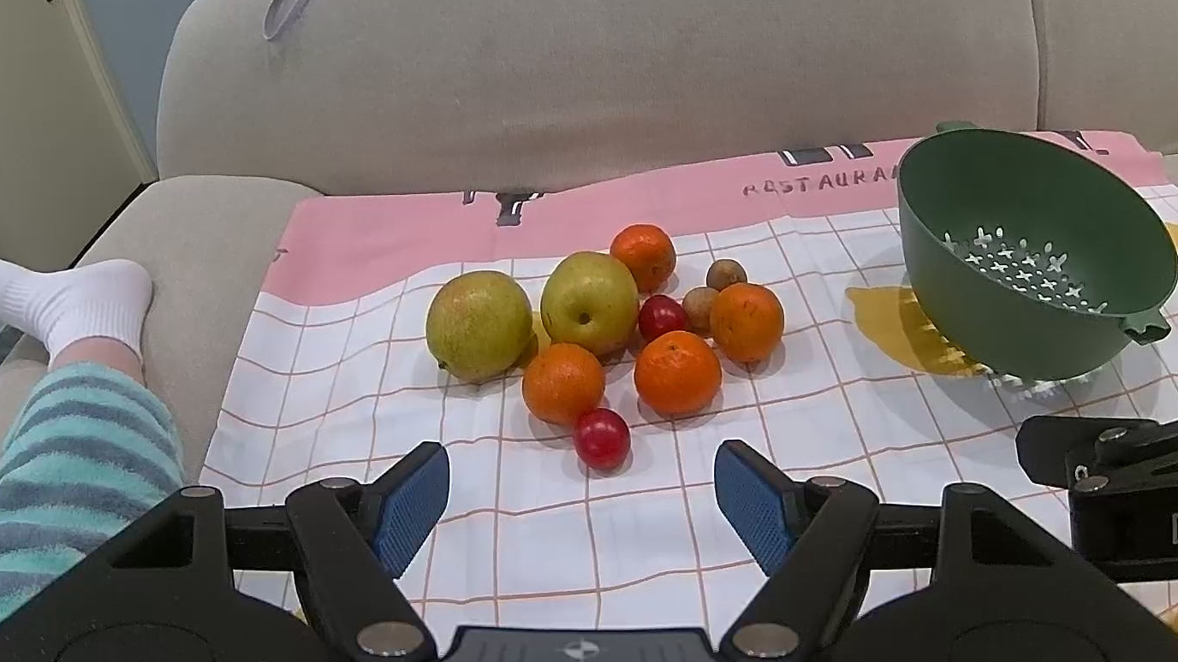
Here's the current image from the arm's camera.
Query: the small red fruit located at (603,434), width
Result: Around 28 millimetres.
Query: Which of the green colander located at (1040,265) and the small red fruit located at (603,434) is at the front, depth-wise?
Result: The small red fruit.
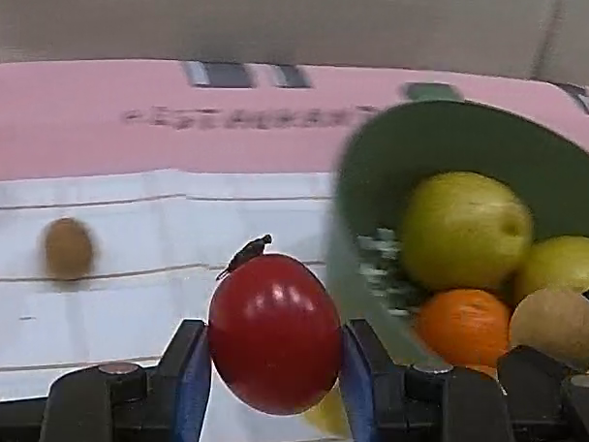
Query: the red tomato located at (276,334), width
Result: Around 26 millimetres.
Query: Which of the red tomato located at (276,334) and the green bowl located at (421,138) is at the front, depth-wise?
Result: The red tomato.
